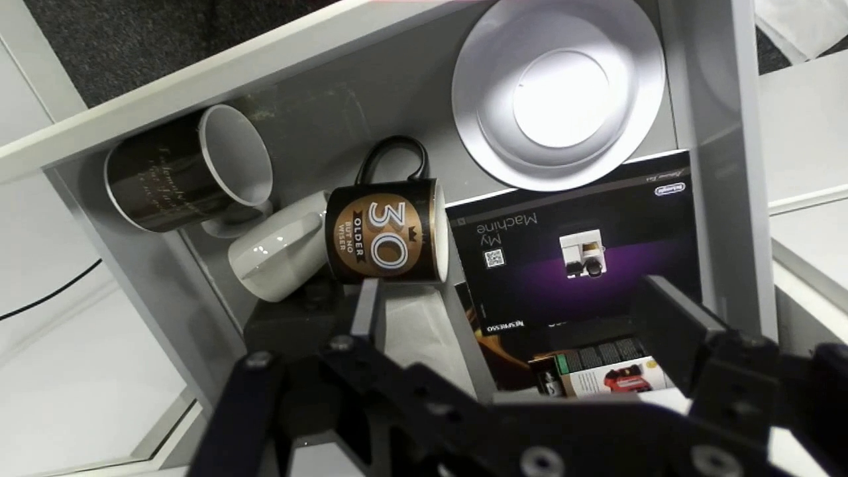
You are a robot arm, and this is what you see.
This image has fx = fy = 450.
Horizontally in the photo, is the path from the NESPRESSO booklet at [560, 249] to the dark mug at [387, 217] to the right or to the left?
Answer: Left
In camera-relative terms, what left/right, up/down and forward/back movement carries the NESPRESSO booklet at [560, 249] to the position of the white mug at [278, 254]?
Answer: 25.4 cm left, then 0.3 cm down, then 3.4 cm back
